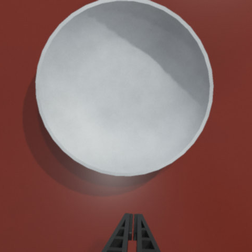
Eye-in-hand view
(1) Find the depth of the bowl seen at (124, 86). [meters]
Solution: 0.263 m.
(2) Find the depth of the spot at pixel (178, 73). [meters]
Solution: 0.253 m.
(3) Find the depth of the spot at pixel (203, 27). [meters]
Solution: 0.253 m.
(4) Find the depth of the spot at pixel (217, 100). [meters]
Solution: 0.265 m.
(5) Find the depth of the spot at pixel (3, 231). [meters]
Solution: 0.303 m.
(6) Find the depth of the spot at pixel (98, 224). [meters]
Solution: 0.295 m.
